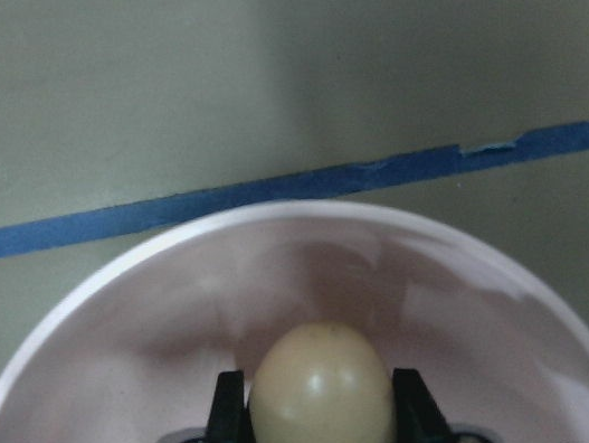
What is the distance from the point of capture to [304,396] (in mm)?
130

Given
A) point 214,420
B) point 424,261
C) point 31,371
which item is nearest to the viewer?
point 31,371

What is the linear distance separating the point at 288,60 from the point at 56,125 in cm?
8.0

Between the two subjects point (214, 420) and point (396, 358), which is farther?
point (396, 358)

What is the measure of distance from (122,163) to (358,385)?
0.338ft

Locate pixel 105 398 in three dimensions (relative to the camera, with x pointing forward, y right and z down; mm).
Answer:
(127, -47, 44)

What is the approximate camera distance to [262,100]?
0.565 ft

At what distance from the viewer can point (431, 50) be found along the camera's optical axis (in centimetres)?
17.4

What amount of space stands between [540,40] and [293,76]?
0.278 ft

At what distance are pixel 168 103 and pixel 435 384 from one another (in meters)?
0.13

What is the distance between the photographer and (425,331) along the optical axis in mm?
168

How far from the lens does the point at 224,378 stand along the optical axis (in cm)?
15.3

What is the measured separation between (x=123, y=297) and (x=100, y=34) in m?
0.09

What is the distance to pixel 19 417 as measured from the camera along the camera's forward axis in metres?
0.10

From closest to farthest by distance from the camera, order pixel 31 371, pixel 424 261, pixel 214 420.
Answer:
pixel 31 371 < pixel 214 420 < pixel 424 261

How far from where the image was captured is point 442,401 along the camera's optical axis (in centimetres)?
17.4

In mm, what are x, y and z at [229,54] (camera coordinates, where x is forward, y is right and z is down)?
(170, -22, -56)

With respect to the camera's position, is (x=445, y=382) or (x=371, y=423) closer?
(x=371, y=423)

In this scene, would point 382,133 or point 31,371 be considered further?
point 382,133

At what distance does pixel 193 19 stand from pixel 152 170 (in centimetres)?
5.2

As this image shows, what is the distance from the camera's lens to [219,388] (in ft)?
0.47

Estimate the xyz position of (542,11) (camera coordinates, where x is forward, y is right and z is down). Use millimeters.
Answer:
(176, 84, -71)

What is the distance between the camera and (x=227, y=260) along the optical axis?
0.520 ft
